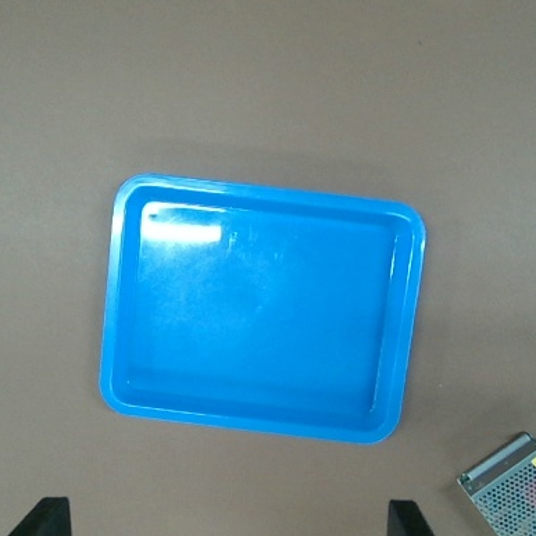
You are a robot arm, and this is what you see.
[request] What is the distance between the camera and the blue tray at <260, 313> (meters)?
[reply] Approx. 0.610 meters
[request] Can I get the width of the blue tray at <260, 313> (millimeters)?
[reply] Approx. 334 millimeters
